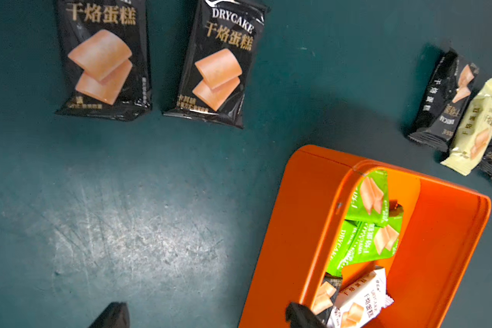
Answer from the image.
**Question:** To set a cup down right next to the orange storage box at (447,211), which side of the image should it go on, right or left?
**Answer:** right

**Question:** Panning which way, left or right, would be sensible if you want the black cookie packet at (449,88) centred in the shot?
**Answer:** right

